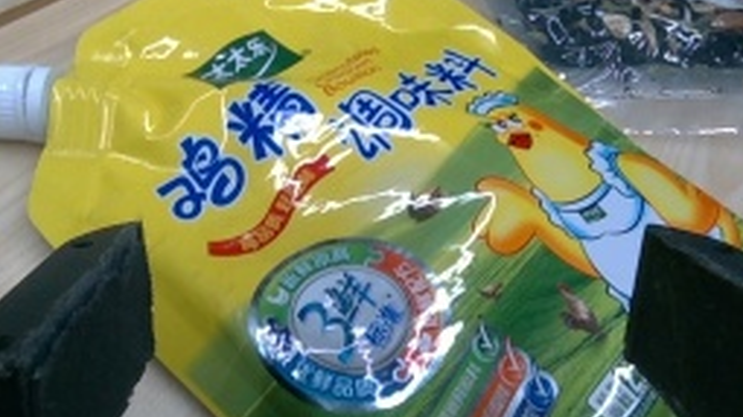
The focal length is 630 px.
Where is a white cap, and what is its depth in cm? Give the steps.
Location: (7, 88)
Endpoints: (5, 139), (11, 66)
Apparent span = √((11 - 5)² + (139 - 66)²) = 73 px
True span ≈ 2.0 cm
Distance = focal length × true span / apparent span = 630 × 2.0 / 73 = 17.3 cm
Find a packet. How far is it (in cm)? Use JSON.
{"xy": [391, 202], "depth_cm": 15.6}
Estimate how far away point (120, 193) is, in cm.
15.8
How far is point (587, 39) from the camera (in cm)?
22.0
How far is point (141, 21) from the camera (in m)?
0.198
